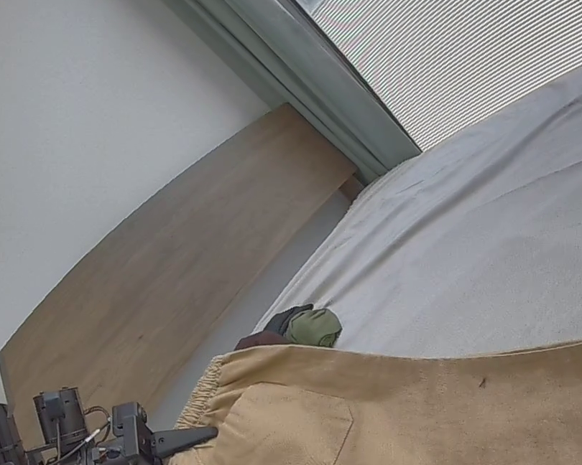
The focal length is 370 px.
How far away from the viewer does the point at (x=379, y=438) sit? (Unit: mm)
That's 272 mm.
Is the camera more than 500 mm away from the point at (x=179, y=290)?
Yes
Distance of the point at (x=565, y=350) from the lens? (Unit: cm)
Looks like 18.6 cm.
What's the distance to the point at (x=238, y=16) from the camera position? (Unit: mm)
Its depth is about 1370 mm.
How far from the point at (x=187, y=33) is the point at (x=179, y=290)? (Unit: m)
~1.069 m
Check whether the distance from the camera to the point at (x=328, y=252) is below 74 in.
Yes
